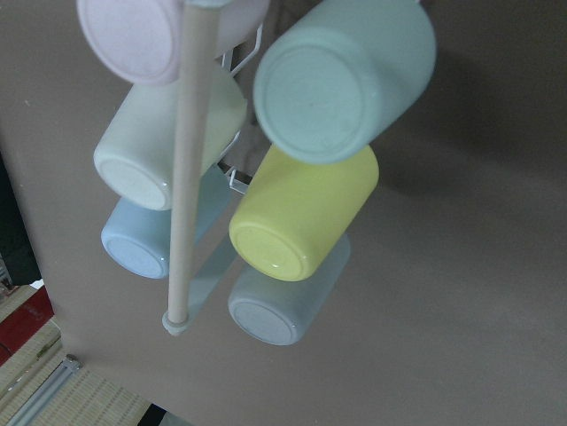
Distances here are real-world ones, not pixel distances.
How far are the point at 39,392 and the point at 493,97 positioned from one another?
1000mm

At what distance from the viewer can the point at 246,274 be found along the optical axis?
11.12 inches

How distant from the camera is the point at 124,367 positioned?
870 mm

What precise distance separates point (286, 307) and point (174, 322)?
0.09 metres

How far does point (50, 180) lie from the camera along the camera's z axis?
568 mm

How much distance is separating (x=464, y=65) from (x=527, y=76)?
0.134 feet

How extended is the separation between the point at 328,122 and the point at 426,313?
1.073 ft

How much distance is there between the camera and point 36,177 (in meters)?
0.58

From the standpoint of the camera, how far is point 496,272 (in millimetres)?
372

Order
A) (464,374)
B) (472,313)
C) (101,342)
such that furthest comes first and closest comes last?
1. (101,342)
2. (464,374)
3. (472,313)

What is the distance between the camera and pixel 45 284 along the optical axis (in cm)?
77.3

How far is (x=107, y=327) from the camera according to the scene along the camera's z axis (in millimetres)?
779

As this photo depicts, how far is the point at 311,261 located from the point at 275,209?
3.5 centimetres

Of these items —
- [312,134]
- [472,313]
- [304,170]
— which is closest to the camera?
[312,134]

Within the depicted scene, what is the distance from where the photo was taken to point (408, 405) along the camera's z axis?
545 mm

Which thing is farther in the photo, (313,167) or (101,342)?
(101,342)

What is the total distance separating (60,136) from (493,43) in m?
0.47

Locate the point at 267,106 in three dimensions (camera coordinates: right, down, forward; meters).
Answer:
(-0.007, -0.048, 0.181)

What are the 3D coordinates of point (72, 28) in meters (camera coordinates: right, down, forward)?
(-0.207, -0.182, 0.401)

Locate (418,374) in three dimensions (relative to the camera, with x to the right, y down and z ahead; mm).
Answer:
(163, 192, 499)

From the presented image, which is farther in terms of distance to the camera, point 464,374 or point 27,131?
point 27,131

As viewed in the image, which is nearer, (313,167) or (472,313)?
(313,167)

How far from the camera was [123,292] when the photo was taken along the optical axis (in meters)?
0.67
